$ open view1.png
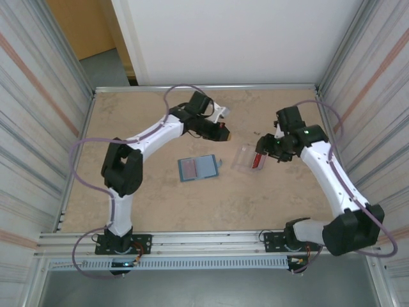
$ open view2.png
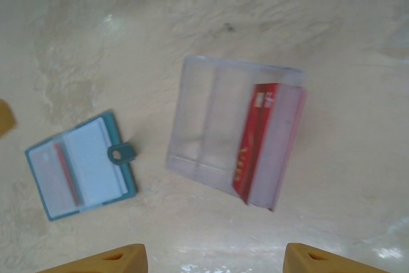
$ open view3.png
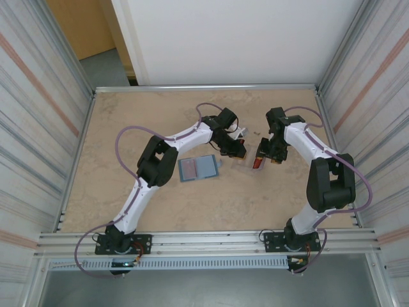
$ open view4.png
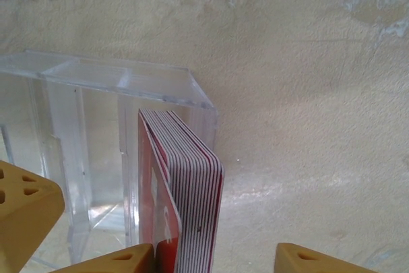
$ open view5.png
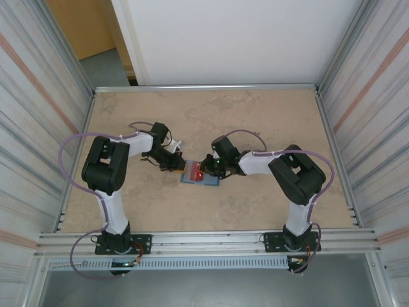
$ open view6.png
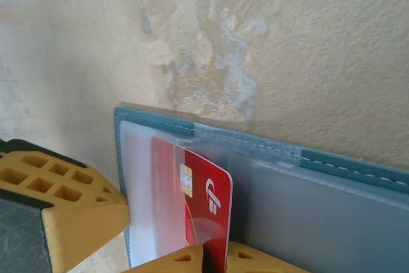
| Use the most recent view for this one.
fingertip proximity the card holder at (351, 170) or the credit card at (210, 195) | The credit card. |
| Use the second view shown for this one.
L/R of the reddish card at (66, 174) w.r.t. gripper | Left. |
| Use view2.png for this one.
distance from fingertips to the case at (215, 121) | 192mm. |
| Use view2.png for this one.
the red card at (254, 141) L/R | Right. |
